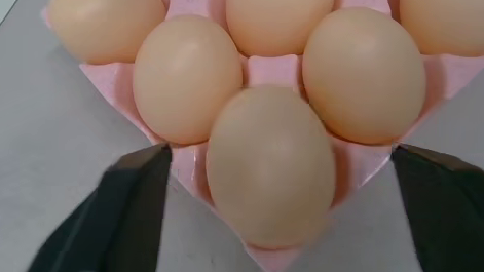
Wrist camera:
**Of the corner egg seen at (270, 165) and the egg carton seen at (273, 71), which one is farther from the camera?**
the egg carton

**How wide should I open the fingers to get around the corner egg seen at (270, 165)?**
0.036 m

